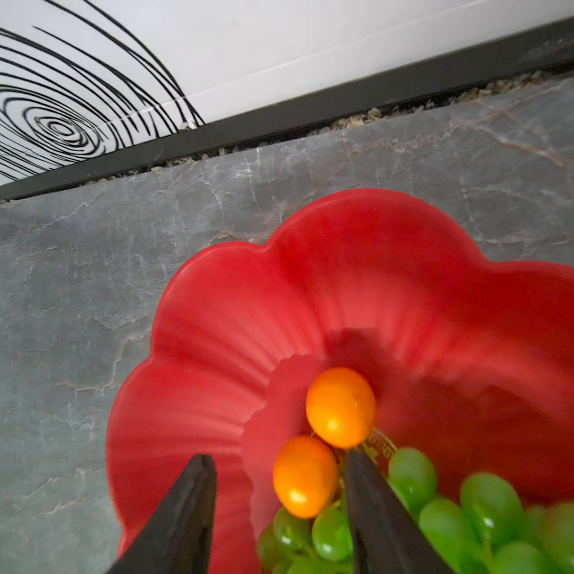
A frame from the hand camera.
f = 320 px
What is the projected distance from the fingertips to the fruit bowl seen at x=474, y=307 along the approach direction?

0.04 metres from the fingertips.

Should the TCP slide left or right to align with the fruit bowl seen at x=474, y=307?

It's right for the fruit bowl seen at x=474, y=307.

